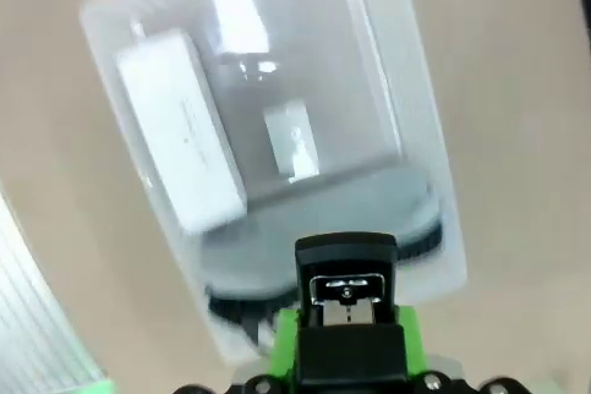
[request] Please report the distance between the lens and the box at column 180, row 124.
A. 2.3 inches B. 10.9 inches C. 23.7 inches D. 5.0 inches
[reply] B
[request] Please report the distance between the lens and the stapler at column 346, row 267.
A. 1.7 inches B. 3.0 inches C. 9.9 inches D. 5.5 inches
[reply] D
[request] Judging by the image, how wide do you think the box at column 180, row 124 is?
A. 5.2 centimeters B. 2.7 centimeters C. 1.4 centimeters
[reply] A
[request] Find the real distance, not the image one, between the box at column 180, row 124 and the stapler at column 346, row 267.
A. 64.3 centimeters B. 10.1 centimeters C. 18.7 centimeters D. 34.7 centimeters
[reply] C
